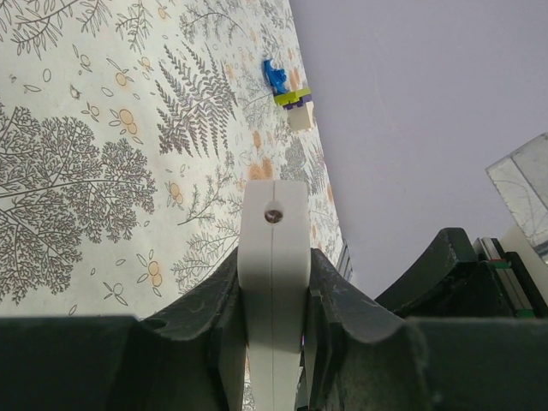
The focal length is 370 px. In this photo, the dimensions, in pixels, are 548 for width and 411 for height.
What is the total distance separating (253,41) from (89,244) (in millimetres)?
369

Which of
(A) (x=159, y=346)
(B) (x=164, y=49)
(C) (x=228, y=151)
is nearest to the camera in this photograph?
(A) (x=159, y=346)

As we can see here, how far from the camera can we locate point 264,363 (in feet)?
0.437

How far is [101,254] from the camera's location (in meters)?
0.197

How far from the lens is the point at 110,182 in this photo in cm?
21.2

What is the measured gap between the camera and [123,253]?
0.697 feet

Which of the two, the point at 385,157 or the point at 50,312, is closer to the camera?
the point at 50,312

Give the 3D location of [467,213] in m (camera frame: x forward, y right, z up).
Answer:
(0.731, 0.392, -0.016)

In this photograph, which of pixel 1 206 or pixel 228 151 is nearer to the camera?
pixel 1 206

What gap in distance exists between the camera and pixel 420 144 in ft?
2.350

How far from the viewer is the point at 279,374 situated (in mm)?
139

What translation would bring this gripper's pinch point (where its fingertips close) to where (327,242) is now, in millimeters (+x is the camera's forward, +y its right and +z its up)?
(522, 95, -48)

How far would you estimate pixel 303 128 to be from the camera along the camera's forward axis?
0.564 m

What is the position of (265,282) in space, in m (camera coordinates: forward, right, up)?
(0.105, -0.002, -0.022)

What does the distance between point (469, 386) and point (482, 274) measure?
0.147m

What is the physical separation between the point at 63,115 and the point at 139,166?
0.056 m

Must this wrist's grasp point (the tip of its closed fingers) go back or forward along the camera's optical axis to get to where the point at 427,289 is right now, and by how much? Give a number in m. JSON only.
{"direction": "forward", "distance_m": 0.019}

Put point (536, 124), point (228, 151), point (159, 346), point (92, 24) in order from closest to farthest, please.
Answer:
point (159, 346)
point (92, 24)
point (228, 151)
point (536, 124)

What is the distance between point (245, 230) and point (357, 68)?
68.1 cm

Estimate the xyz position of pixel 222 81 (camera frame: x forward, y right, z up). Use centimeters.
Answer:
(36.8, -5.1, 12.3)

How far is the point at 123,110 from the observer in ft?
0.756

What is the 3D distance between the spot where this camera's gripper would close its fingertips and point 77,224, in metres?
0.109

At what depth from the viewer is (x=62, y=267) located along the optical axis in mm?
175

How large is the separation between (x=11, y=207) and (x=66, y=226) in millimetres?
26

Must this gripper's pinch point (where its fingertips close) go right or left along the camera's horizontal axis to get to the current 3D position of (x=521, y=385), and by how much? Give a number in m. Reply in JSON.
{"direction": "right", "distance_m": 0.018}

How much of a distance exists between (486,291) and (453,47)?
2.076ft

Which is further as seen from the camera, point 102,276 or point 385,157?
point 385,157
